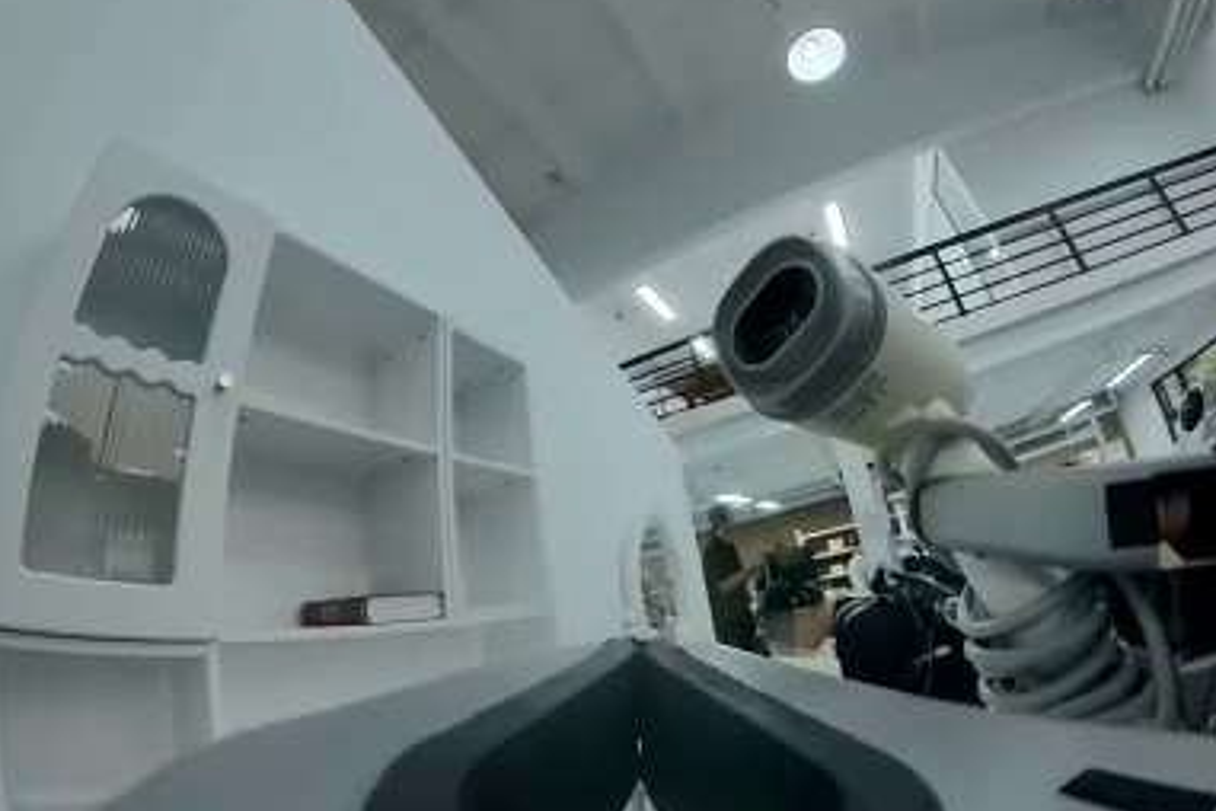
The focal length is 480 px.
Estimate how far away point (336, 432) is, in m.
0.710
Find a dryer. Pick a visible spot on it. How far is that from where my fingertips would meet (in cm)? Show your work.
Where the fingertips would meet: at (663, 630), depth ≈ 11.0 cm
Dryer: at (825, 333), depth ≈ 16.0 cm
Ahead = object depth - fingertip depth = 16.0 - 11.0 = 5.0 cm
Right of the fingertips ≈ 6.0 cm
Down from the fingertips ≈ -8.0 cm
Distance = sqrt(ahead^2 + right^2 + down^2) = sqrt(5.0^2 + 6.0^2 + (-8.0)^2) = 11.2 cm
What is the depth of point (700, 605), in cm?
233.7
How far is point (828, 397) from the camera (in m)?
0.168
